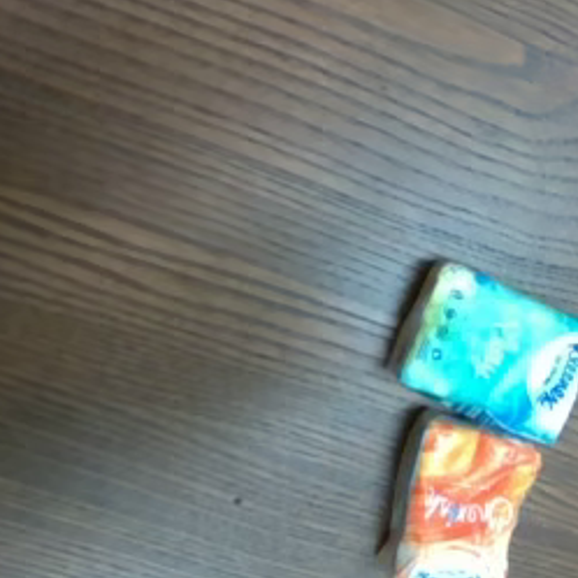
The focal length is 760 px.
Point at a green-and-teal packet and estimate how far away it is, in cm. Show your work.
Position in the image: (493, 353)
Endpoints: (410, 317), (575, 390)
Size in the image = sqrt((575 - 410)**2 + (390 - 317)**2) = 180 px
Physical size ~ 7.4 cm
Depth = focal length * physical size / size in the image = 760 * 7.4 / 180 = 31.2 cm
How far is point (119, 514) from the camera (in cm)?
31.5
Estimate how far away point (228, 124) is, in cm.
29.3
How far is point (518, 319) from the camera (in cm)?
29.9
